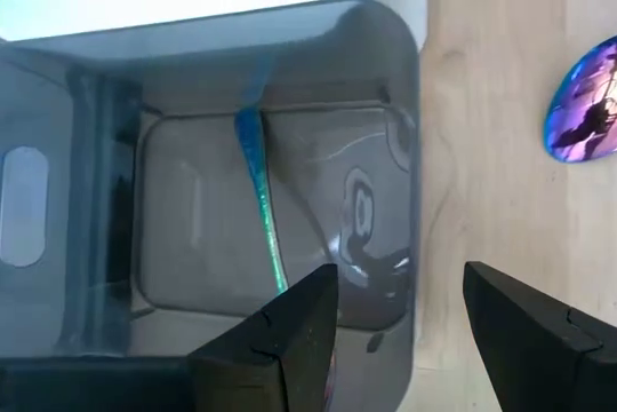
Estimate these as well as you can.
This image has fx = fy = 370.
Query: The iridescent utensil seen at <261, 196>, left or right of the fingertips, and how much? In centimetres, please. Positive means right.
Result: -7
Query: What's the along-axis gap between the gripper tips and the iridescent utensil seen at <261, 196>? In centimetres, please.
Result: 10
